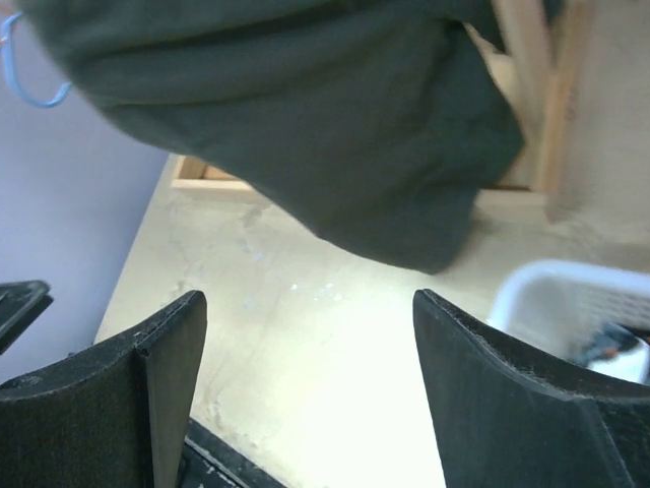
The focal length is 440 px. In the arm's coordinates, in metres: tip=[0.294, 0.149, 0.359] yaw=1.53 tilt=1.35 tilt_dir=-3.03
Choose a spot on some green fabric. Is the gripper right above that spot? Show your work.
Green fabric: pixel (331, 97)
Going straight down, the gripper lands at: (515, 388)
Gap right in the image ≈ -0.055 m
Gap up in the image ≈ 0.198 m
Image right, in the arm's axes = (cos(yaw), sin(yaw)) = (cos(1.53), sin(1.53)) = (0.041, 0.999)
Image up, in the arm's axes = (-sin(yaw), cos(yaw)) = (-0.999, 0.041)
Move = gap right * image right + gap up * image up = -0.055 * (0.041, 0.999) + 0.198 * (-0.999, 0.041) = (-0.200, -0.047) m
New position = tip + move = (0.294, 0.149) + (-0.200, -0.047) = (0.094, 0.102) m
Length of the move = sqrt((-0.200)^2 + (-0.047)^2) = 0.205 m
Lined up (within 0.02 m)? 0.205 >= 0.02, so no
